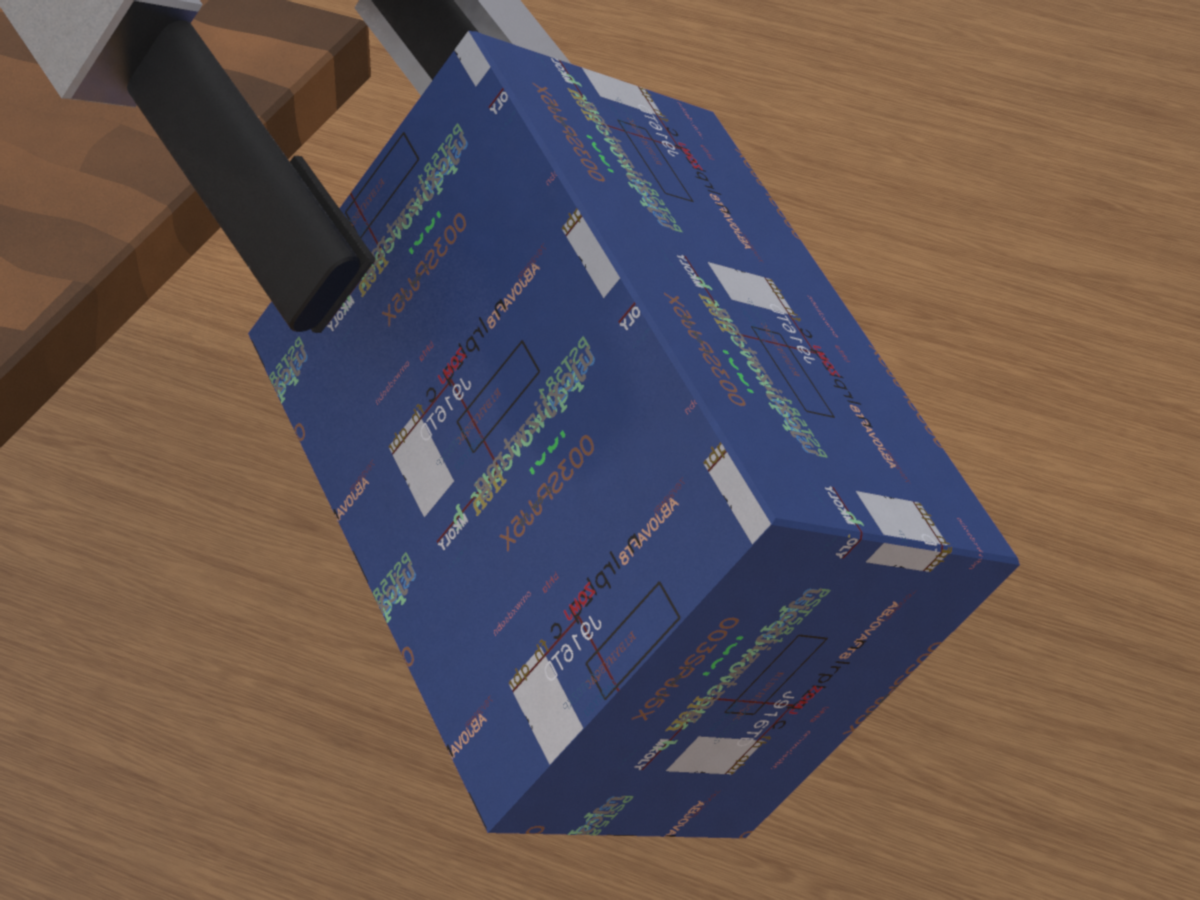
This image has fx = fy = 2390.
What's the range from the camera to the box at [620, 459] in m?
0.388
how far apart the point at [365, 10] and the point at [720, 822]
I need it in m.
0.208
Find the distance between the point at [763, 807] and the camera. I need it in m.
0.437
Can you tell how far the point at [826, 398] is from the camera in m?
0.407
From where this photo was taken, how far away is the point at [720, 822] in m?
0.434
